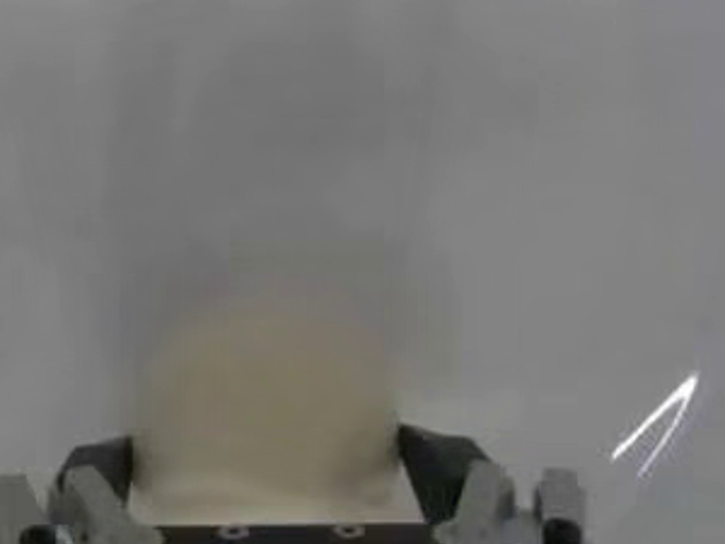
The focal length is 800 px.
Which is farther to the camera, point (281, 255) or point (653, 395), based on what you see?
point (653, 395)

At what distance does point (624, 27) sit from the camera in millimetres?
266

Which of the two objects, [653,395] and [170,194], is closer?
[170,194]

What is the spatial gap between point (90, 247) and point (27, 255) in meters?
0.017

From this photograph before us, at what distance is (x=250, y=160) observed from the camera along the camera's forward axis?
0.752 ft

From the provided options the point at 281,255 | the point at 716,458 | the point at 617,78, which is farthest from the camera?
the point at 716,458

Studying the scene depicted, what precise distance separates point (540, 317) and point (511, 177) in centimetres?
4.7

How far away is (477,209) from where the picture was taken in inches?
10.16

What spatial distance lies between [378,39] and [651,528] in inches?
7.79

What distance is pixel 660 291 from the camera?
286mm

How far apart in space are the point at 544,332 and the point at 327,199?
0.087 meters

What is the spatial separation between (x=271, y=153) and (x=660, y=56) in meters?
0.133

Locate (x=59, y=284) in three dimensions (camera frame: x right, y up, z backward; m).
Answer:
(-0.084, -0.003, -0.212)

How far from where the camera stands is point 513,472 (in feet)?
0.894

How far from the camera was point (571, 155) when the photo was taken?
267 mm

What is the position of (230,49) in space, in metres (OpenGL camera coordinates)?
(-0.038, 0.063, -0.223)

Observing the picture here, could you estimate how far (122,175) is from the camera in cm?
21.5

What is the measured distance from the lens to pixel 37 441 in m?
0.213

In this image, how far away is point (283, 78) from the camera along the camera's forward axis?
230 mm

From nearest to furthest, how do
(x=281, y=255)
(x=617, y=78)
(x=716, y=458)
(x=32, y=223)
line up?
(x=32, y=223) → (x=281, y=255) → (x=617, y=78) → (x=716, y=458)

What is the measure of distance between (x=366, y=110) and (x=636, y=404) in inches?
5.42

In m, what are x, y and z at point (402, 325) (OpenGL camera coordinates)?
(0.011, -0.017, -0.254)

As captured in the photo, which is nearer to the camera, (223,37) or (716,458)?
(223,37)
